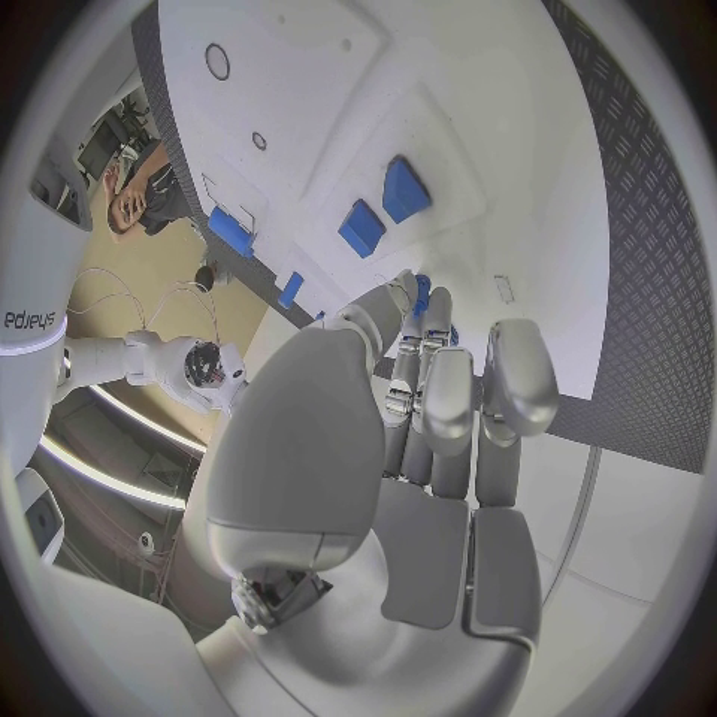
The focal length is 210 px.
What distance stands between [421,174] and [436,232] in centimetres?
3.0

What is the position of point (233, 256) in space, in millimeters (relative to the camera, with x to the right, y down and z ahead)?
(-310, -200, 407)

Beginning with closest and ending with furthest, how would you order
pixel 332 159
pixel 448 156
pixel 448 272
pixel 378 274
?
pixel 448 156
pixel 332 159
pixel 448 272
pixel 378 274

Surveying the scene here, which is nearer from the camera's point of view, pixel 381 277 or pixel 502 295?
pixel 502 295

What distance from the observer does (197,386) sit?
10.29 inches

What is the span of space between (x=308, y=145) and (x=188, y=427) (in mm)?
4033

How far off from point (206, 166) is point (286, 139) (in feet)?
0.362

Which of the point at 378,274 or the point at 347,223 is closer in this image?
the point at 347,223

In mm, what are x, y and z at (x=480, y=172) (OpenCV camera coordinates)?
(49, -63, 63)

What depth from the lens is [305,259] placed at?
0.206m

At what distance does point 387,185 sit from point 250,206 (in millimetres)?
143

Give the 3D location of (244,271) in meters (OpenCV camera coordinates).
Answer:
(-0.312, -0.188, 0.463)

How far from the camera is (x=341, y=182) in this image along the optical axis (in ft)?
0.327

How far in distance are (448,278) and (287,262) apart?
0.179 meters

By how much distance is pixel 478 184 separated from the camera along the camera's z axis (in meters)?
0.068

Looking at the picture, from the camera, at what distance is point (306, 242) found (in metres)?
0.184

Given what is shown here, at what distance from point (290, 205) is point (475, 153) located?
5.59 inches

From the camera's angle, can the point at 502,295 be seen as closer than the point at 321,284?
Yes

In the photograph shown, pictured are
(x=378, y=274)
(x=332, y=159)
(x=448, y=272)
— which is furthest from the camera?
(x=378, y=274)

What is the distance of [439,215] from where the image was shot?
3.46 inches

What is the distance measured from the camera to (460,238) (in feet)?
0.319

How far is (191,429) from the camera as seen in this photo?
2.712m

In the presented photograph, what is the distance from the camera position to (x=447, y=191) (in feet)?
0.249
